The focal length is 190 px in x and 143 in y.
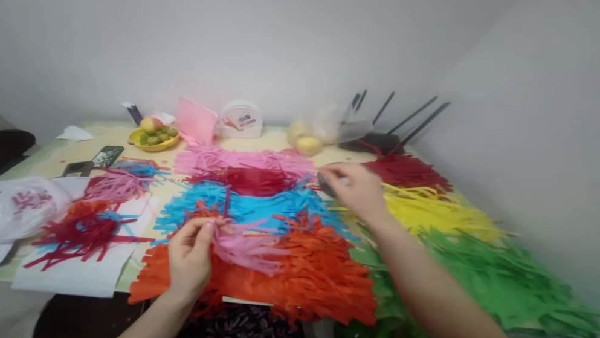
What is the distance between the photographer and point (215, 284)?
322mm

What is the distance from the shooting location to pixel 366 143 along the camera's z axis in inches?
31.65

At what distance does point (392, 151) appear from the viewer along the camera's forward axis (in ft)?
2.781

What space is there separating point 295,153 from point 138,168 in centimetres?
54.3

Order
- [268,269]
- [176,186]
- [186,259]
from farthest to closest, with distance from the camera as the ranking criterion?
1. [176,186]
2. [268,269]
3. [186,259]

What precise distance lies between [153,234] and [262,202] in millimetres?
290

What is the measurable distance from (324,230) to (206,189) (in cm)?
31.6

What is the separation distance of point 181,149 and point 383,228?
67.6cm

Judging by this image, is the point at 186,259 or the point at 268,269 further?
the point at 268,269

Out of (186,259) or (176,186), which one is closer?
(186,259)

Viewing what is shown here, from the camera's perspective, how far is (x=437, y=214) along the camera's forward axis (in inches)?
24.50

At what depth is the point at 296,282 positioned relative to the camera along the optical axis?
0.378 m

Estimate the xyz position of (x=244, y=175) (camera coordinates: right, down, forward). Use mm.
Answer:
(-166, 28, 576)

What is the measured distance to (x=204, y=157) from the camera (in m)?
0.583

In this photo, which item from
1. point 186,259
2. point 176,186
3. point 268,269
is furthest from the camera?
point 176,186

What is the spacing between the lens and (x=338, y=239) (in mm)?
460

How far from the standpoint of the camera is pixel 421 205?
2.013 feet

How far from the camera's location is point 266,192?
53.9 centimetres

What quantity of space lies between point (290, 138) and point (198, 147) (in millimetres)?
351

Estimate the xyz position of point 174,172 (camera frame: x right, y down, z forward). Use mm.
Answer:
(-394, 14, 536)

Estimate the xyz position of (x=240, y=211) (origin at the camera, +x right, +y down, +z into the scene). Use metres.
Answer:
(-0.147, 0.146, 0.474)

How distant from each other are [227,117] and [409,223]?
0.674 m
